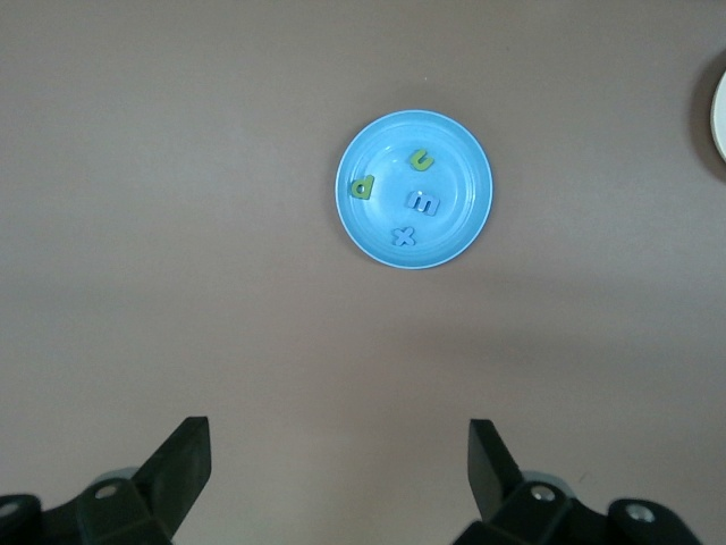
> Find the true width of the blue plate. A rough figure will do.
198 millimeters
